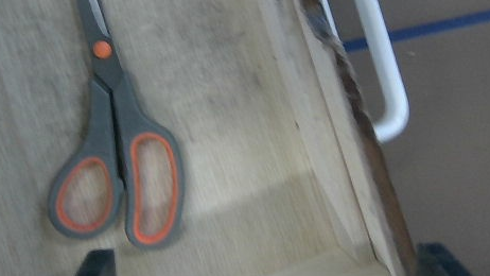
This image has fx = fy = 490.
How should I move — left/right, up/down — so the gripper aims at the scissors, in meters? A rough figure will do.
left 0.08, up 0.02

